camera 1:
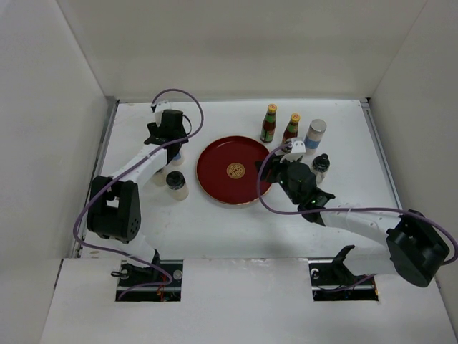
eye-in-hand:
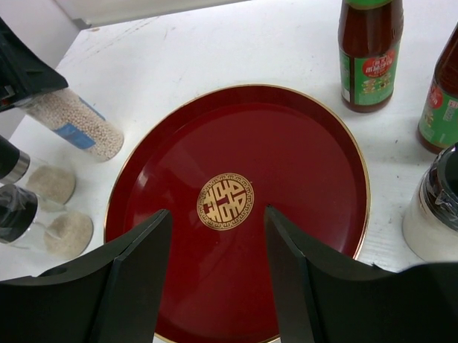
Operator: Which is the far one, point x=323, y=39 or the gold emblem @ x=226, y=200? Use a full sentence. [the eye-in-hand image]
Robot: Of the pair point x=323, y=39 and the gold emblem @ x=226, y=200, the one farther out is point x=323, y=39.
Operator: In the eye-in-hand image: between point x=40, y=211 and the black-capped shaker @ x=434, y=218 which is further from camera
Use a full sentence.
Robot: Comparing point x=40, y=211 with the black-capped shaker @ x=434, y=218, the object at greater depth is point x=40, y=211.
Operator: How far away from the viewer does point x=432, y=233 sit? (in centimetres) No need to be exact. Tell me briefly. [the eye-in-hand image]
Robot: From the lens, point x=432, y=233 is about 20cm away.
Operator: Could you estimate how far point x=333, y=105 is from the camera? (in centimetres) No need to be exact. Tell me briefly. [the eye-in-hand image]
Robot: The depth at point x=333, y=105 is 35cm.
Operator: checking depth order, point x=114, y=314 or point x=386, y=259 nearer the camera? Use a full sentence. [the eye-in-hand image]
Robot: Of point x=114, y=314 and point x=386, y=259, the lower depth value goes to point x=114, y=314.
